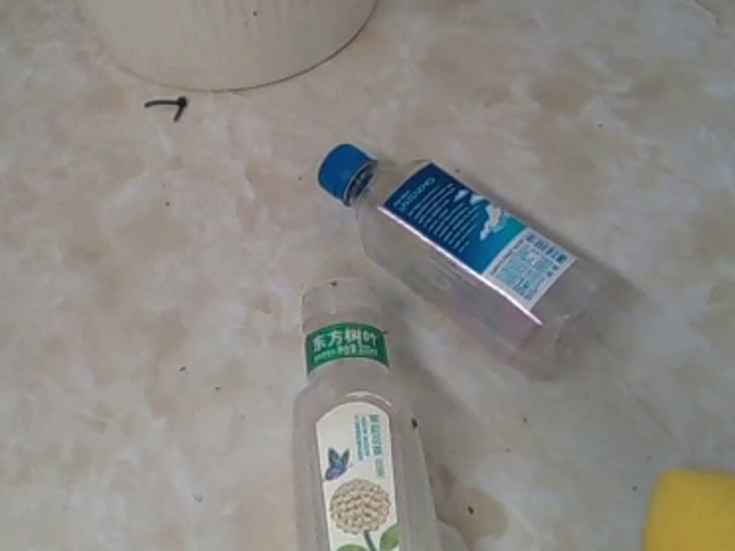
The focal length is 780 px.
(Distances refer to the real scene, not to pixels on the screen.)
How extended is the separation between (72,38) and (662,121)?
41.5 centimetres

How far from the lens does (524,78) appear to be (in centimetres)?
52.7

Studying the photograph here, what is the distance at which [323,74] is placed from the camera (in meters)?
0.53

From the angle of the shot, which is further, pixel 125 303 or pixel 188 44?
pixel 188 44

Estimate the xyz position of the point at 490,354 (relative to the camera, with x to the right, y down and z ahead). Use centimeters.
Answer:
(6.3, 4.0, 42.3)

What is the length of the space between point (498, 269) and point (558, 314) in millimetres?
34

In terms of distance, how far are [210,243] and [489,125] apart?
19.3 centimetres

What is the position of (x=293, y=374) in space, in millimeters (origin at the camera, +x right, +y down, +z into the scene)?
(-40, 52, 415)

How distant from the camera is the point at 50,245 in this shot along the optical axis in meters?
0.46

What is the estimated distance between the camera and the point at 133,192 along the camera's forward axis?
18.77 inches

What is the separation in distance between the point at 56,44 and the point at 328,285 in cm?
31.9

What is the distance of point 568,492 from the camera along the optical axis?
0.39 m

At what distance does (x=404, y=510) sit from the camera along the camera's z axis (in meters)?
0.32

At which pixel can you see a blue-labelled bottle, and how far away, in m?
(471, 251), 0.390 m

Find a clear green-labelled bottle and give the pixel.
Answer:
(364, 494)

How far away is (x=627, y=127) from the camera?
504mm

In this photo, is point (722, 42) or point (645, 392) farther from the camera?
point (722, 42)

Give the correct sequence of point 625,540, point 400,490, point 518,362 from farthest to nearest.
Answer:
point 518,362, point 625,540, point 400,490

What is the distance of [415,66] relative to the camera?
1.749ft
